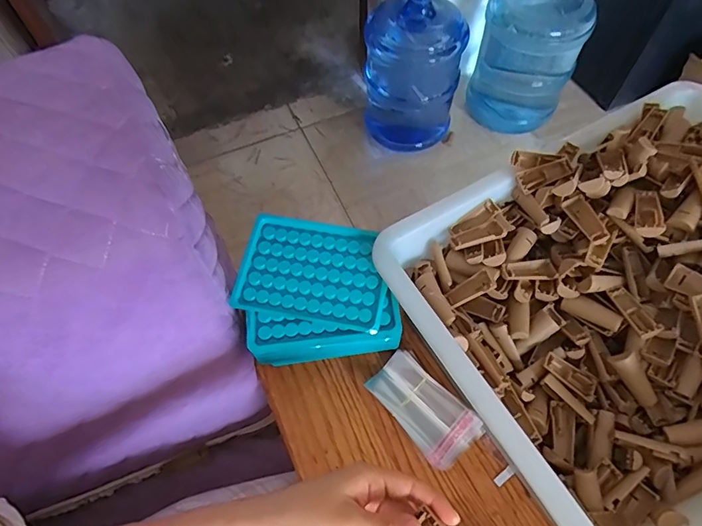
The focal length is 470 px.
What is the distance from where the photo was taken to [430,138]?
126.2 cm

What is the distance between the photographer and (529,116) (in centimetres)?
133.5

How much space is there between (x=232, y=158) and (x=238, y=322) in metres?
0.950

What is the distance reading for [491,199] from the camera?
1.456 feet

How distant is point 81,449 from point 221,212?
32.13 inches

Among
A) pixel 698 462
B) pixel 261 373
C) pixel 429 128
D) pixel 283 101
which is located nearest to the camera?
pixel 698 462

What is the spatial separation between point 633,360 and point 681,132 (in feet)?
0.760

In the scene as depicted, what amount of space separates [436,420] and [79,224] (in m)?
0.347

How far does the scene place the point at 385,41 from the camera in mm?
1117

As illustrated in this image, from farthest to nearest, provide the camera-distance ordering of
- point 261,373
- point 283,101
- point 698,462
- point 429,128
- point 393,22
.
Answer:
point 283,101 > point 429,128 > point 393,22 > point 261,373 > point 698,462

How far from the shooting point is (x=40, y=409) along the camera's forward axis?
0.362m

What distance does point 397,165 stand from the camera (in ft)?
4.256

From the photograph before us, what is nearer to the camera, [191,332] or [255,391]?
[191,332]

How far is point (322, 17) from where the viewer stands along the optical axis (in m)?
1.514

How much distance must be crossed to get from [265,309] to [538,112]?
1.161m

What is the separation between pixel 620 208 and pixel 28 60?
0.485 m

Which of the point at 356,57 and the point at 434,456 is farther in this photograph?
the point at 356,57

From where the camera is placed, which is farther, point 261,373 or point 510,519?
point 261,373

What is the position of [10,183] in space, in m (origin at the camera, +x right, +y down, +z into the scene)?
(-0.219, -0.051, 0.302)

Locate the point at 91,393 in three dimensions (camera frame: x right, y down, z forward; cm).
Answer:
(-20.8, 10.4, 37.5)

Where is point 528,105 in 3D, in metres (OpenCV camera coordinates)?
(0.475, -0.422, 1.253)

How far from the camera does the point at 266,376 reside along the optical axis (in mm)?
481

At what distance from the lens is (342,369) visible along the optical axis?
482 millimetres
